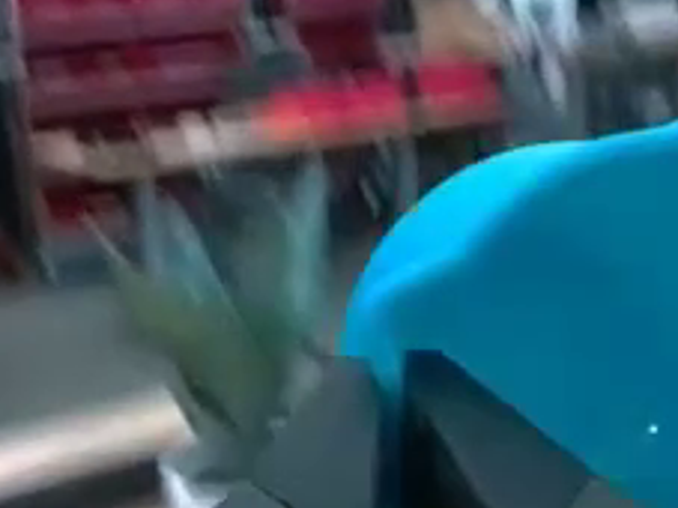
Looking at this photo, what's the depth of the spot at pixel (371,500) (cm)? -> It's roughly 7.1 cm from the lens.
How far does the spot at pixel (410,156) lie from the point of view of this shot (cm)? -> 401.8 cm.
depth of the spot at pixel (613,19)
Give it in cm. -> Depth: 371.0 cm.
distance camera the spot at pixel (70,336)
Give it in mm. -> It's roughly 3708 mm from the lens.
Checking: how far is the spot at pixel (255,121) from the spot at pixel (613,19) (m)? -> approx 1.427 m
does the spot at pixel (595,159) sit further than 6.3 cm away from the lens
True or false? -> True.
